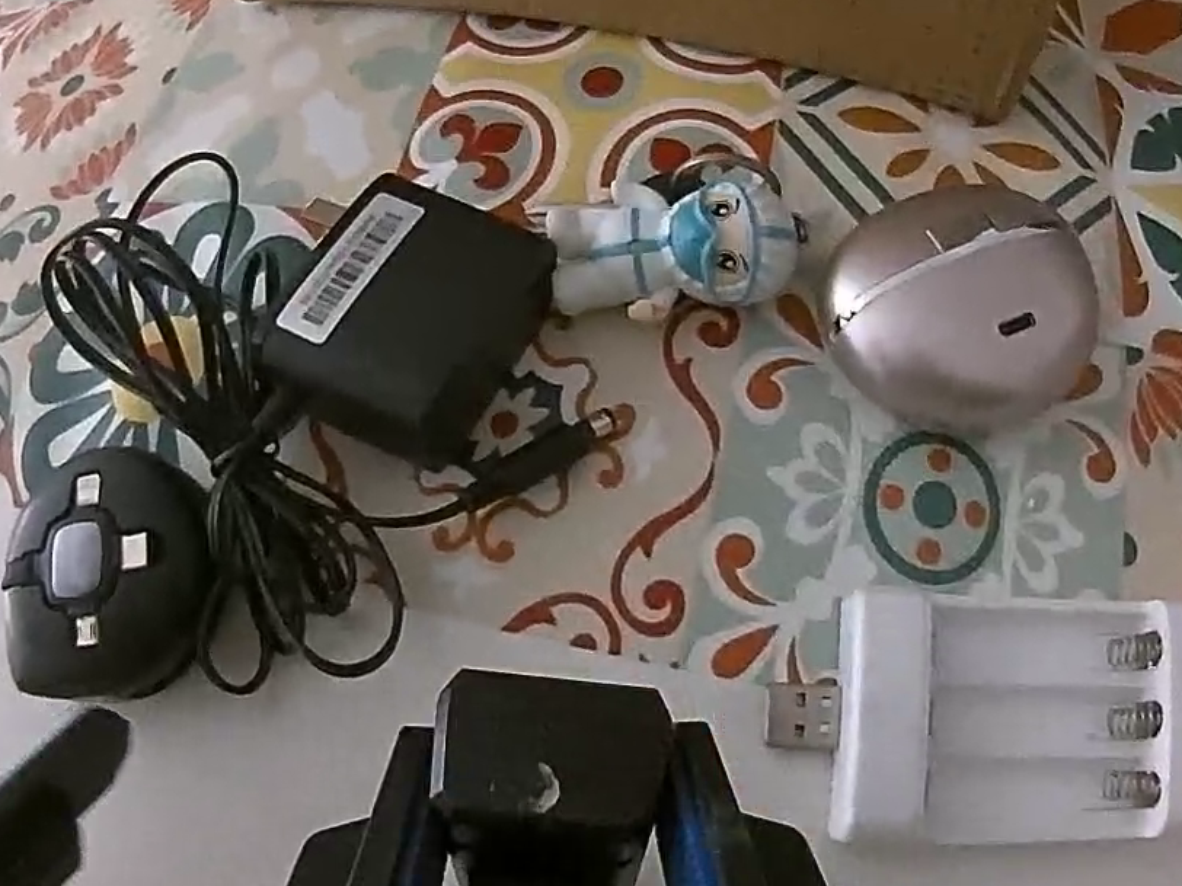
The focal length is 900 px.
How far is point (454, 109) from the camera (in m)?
0.217
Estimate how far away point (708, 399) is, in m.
0.185
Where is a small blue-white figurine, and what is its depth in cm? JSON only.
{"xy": [721, 236], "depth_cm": 16.8}
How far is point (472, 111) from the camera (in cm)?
21.6
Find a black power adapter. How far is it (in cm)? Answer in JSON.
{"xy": [421, 301], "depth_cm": 16.8}
